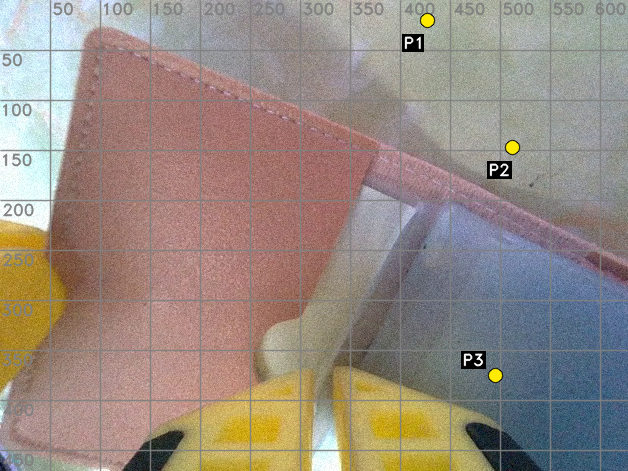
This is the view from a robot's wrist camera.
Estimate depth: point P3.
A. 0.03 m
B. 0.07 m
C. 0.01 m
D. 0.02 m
B. 0.07 m
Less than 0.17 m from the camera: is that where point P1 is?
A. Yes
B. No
A. Yes
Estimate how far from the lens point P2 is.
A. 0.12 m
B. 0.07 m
B. 0.07 m
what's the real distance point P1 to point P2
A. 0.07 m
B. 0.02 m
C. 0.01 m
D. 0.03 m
D. 0.03 m
